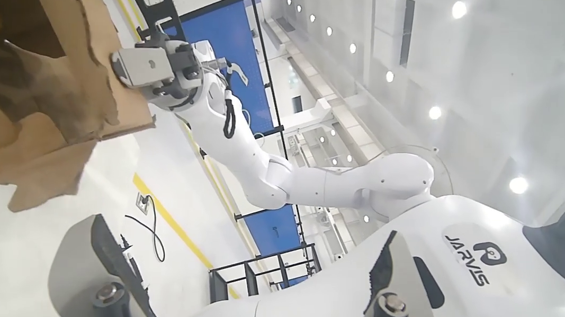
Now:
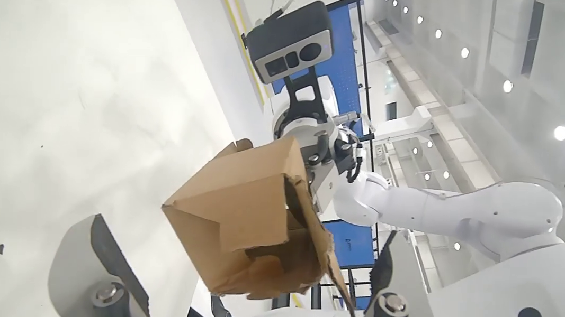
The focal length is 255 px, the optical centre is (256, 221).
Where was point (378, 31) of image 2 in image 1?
[277, 28]
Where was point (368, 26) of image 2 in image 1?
[267, 23]
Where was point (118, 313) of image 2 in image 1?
on the gripper
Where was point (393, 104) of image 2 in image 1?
[298, 98]
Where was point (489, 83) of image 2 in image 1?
[375, 75]
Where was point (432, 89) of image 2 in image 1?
[329, 82]
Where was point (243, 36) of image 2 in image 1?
[138, 28]
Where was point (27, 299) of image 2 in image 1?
out of view
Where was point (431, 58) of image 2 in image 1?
[325, 54]
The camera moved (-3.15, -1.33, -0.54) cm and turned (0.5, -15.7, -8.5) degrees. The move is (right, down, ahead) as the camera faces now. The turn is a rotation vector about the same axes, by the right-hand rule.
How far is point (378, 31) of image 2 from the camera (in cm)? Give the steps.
Same point in image 1: (277, 28)
Lens distortion: too large to triangulate
Depth by eye: about 551.8 cm
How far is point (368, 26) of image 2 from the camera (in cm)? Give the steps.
Same point in image 1: (267, 23)
Lens distortion: too large to triangulate
Depth by eye: about 552.0 cm
